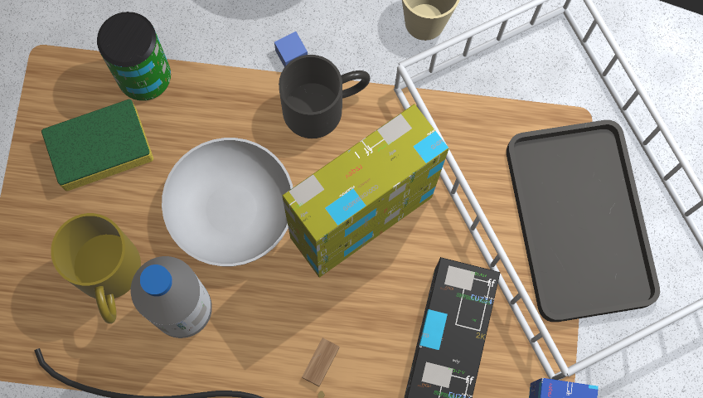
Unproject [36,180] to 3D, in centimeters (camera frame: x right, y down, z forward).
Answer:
(-37.6, -2.2, 130.0)

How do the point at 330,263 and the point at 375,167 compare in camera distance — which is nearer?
the point at 375,167

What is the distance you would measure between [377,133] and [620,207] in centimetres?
36.0

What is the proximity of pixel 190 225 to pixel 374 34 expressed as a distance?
32.8cm

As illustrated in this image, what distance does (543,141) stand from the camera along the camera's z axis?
131.8 cm

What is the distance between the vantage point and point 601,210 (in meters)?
1.298

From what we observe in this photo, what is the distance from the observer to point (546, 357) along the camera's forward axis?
1257 mm

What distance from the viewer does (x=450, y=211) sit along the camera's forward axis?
129.8cm

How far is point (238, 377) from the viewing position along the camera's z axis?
4.091 ft

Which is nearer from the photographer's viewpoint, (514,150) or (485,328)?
(485,328)

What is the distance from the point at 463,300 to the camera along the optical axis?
1.198 m

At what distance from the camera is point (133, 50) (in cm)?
121.2

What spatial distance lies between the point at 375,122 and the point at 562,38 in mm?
257

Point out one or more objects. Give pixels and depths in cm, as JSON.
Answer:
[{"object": "sponge", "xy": [97, 145], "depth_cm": 127.6}, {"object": "box", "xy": [365, 190], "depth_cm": 109.0}]

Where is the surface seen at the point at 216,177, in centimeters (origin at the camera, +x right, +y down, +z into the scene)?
(-16.0, -2.6, 129.9)

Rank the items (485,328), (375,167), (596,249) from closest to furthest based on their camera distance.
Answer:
(375,167), (485,328), (596,249)

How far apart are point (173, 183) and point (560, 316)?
0.472 meters

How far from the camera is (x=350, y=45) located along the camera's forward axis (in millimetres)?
1348
